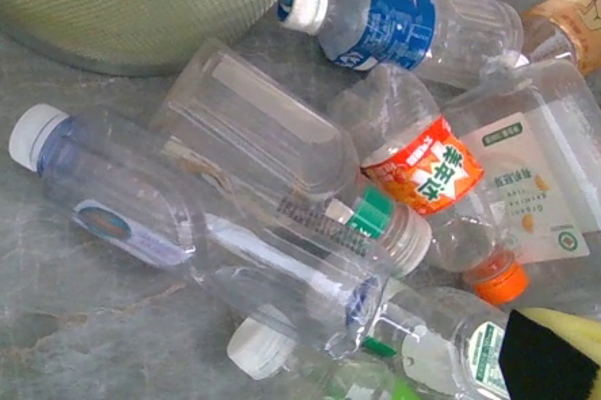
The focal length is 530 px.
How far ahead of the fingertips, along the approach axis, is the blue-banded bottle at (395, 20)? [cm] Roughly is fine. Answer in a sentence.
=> Moving straight along its axis, the tool tip reaches the level of the blue-banded bottle at (395, 20) after 25 centimetres.
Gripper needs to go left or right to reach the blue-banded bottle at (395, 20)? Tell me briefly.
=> The blue-banded bottle at (395, 20) lies to the gripper's right.
